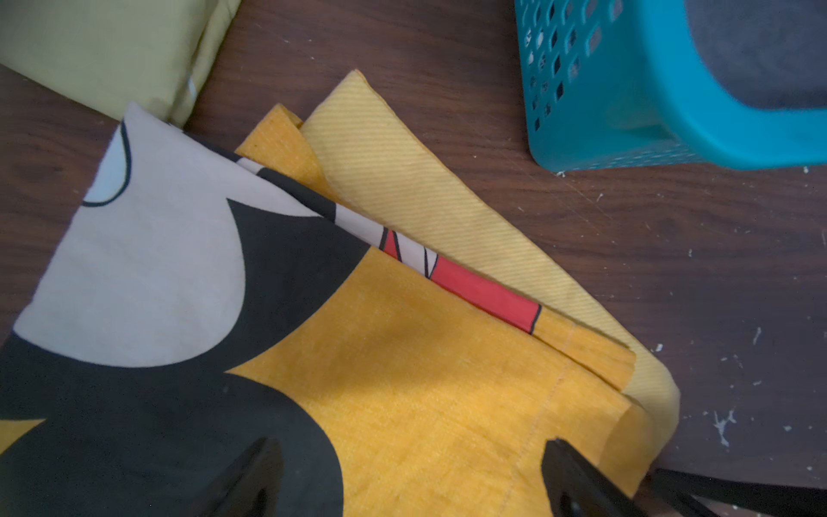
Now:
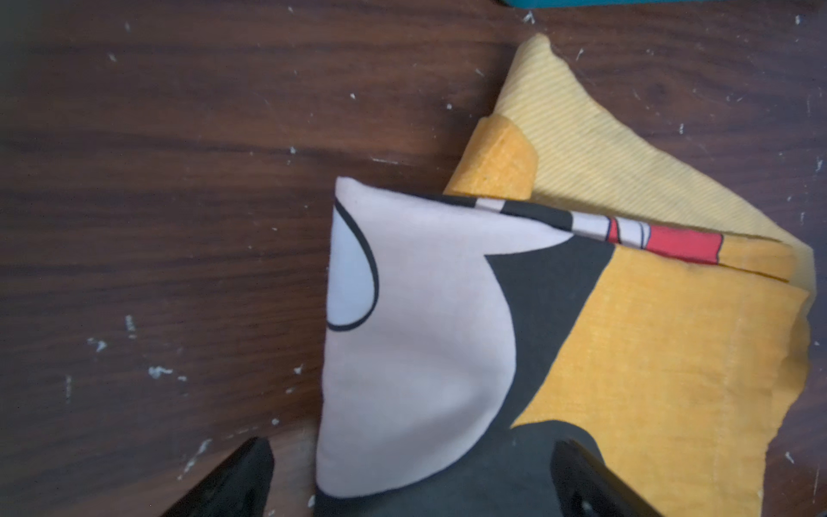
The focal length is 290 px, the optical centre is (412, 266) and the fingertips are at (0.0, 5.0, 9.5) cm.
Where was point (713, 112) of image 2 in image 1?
[721, 241]
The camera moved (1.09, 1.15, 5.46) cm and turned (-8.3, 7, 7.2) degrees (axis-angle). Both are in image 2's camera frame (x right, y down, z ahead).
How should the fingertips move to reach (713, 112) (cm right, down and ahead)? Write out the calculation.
Same point in image 1: (721, 241)
Lens distortion: small
With the camera's turn undone = (721, 241) rotated by (8.3, -7, -7.2) degrees = (654, 169)
Parallax in x = 654 - 713 = -59 px
Pixels from centre = 654 - 412 = 242 px
Depth = (focal length * move right - pixels from centre * move ahead) / parallax = (290 * 1.09 - 242 * 5.46) / (-59) = (316.1 - 1321.32) / (-59) = -1005.22 / (-59) = 17.0 cm
Right of the camera: about 17.7 cm
Down from the camera: about -8.6 cm
Offset = (right, down, depth) - fingertips = (17.7, -8.6, 17.0) - (0.0, 5.0, 9.5) = (17.7, -13.6, 7.5) cm
Between the fingers? no
